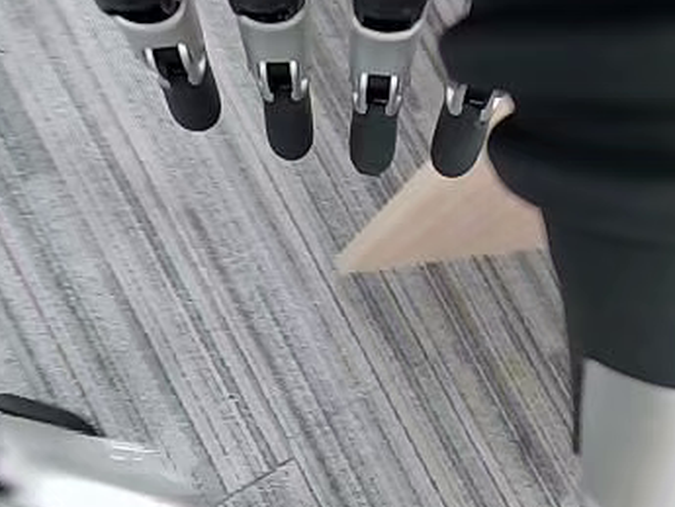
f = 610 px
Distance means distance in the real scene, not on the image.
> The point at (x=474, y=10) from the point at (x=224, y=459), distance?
Approximately 0.567 metres.
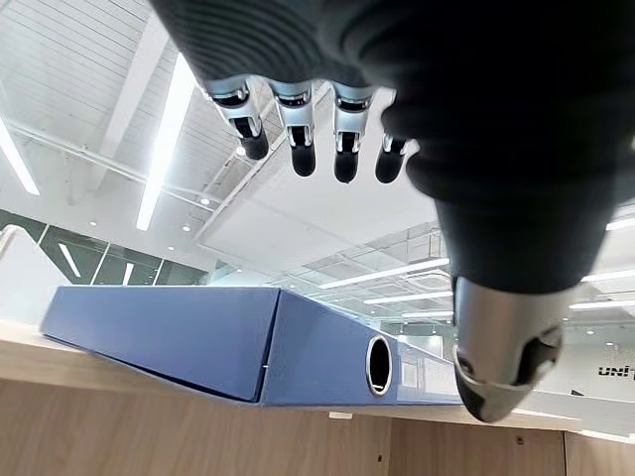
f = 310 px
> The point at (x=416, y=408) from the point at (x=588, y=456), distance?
Approximately 0.434 metres.
